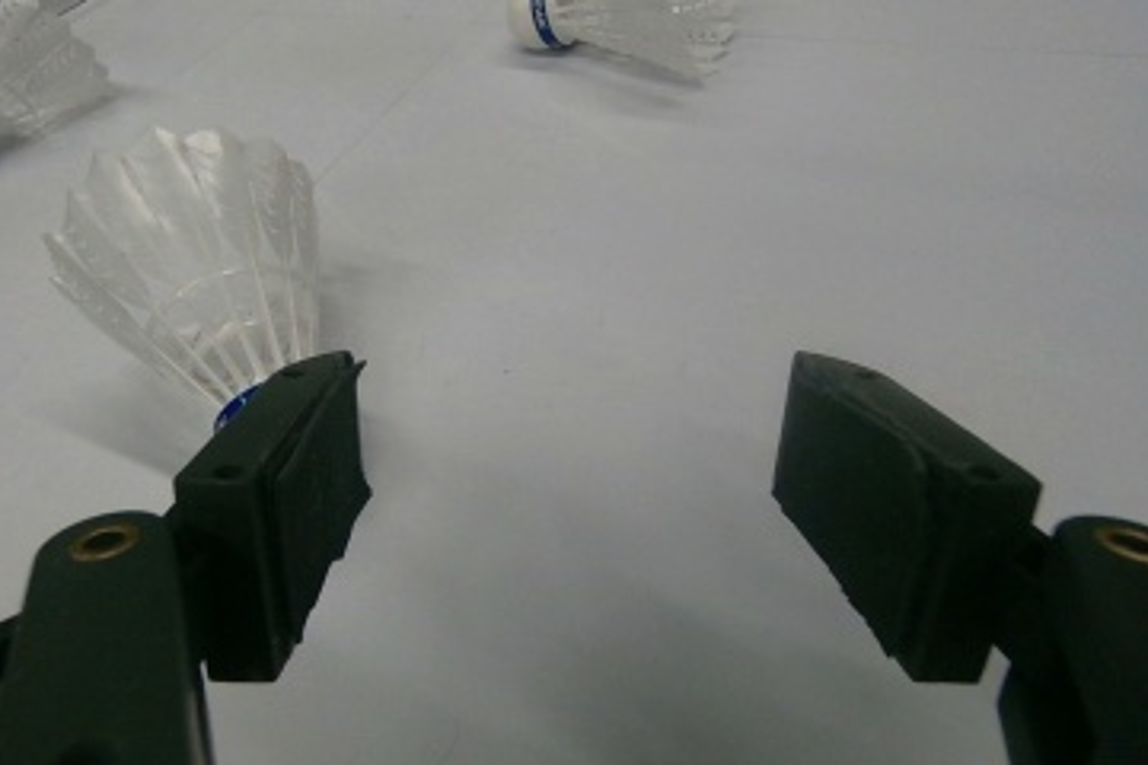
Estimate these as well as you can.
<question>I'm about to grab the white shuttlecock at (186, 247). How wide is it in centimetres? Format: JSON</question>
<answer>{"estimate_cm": 5.6}</answer>
